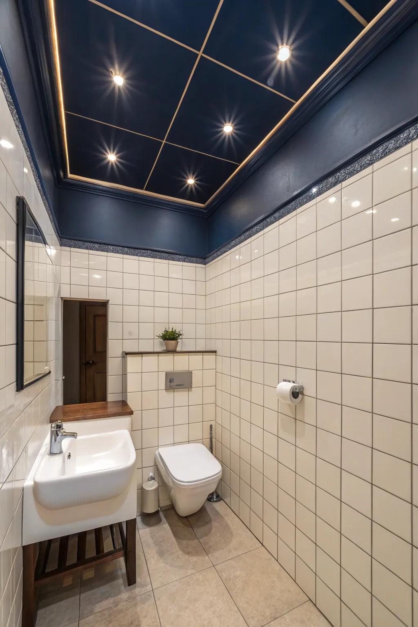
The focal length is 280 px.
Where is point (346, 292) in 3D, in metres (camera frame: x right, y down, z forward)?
(0.67, -0.10, 1.35)

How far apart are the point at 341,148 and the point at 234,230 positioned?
3.68 feet

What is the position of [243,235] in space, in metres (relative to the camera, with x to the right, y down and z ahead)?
(0.29, -0.64, 2.28)

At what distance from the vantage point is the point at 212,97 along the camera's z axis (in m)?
1.60

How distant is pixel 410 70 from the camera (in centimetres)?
113

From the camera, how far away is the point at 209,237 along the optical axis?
2938 millimetres

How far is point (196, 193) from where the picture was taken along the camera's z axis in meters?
2.64

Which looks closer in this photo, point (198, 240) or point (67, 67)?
point (67, 67)

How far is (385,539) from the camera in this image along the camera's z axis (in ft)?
3.73

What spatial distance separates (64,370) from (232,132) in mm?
2593

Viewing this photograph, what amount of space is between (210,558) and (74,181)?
2.99m

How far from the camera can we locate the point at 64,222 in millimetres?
2400

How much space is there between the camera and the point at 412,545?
3.43ft

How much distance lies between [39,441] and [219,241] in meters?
2.09

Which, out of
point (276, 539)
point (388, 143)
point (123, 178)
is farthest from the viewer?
point (123, 178)

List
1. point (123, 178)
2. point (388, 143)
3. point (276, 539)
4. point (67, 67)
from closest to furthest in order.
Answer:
point (388, 143)
point (67, 67)
point (276, 539)
point (123, 178)

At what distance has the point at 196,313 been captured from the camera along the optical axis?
9.51 ft

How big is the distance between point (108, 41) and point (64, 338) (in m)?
2.24

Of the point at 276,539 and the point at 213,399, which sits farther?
the point at 213,399

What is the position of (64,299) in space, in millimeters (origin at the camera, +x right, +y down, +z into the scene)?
(-1261, -119, 2428)

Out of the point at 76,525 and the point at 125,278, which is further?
the point at 125,278

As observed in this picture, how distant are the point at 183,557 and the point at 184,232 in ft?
8.67

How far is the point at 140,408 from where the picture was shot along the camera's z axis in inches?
92.4
